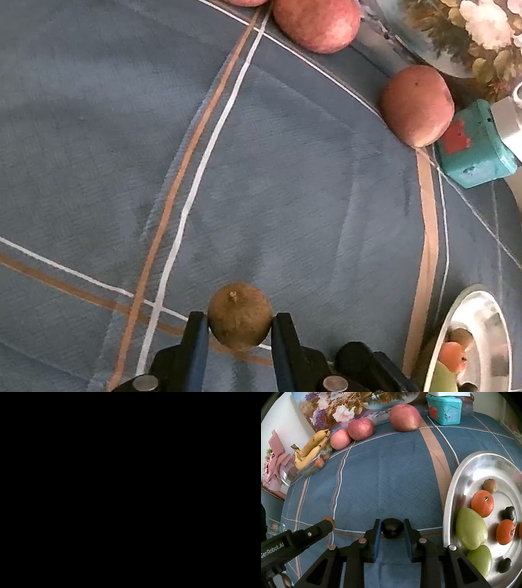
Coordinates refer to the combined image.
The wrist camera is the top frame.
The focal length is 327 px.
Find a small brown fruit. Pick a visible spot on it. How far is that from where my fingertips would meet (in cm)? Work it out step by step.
Where the fingertips would meet: at (234, 318), depth ≈ 13.1 cm
Small brown fruit: at (240, 322), depth ≈ 11.6 cm
Ahead = object depth - fingertip depth = 11.6 - 13.1 = -1.5 cm
Right of the fingertips ≈ 0.2 cm
Down from the fingertips ≈ -0.3 cm
Distance = sqrt(ahead^2 + right^2 + down^2) = sqrt((-1.5)^2 + 0.2^2 + (-0.3)^2) = 1.5 cm
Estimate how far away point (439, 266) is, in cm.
25.7
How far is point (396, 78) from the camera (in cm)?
25.5
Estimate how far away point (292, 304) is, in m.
0.181
